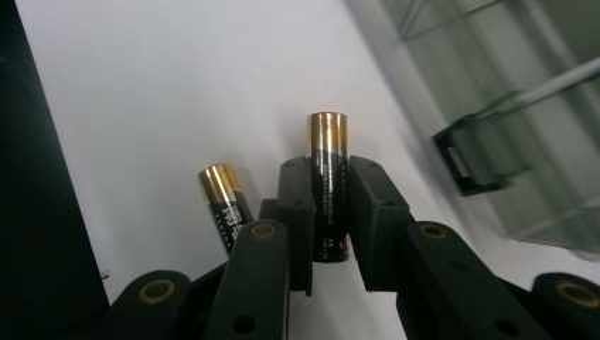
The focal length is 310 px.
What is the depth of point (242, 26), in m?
0.140
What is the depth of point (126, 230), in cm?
12.6
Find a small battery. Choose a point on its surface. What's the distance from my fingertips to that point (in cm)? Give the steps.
Where the fingertips would meet: pixel (323, 187), depth ≈ 11.2 cm
Small battery: pixel (220, 183), depth ≈ 11.3 cm
Ahead = object depth − fingertip depth = 11.3 − 11.2 = 0.1 cm
Right of the fingertips ≈ -3.8 cm
Down from the fingertips ≈ -0.1 cm
Straight-line distance = √(ahead² + right² + down²) = √(0.1² + (-3.8)² + (-0.1)²) = 3.8 cm
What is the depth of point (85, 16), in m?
0.142
